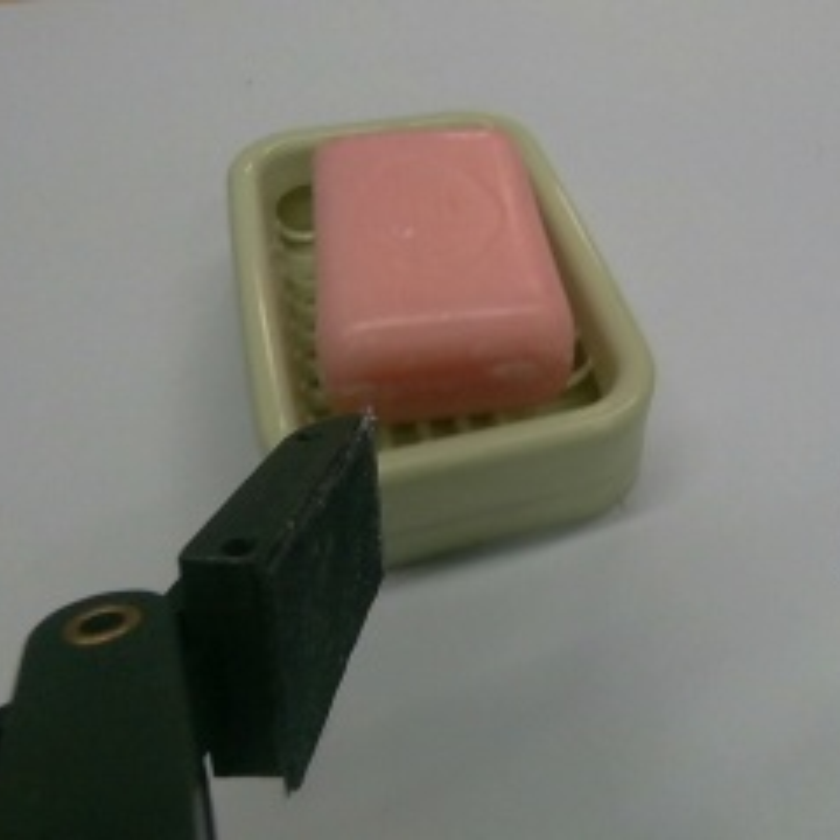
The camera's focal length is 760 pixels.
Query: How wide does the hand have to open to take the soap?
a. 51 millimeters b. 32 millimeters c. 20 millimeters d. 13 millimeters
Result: a
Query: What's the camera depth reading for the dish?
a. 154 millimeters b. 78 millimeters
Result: a
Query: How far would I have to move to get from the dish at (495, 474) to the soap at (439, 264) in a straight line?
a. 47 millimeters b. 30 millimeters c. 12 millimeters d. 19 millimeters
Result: a
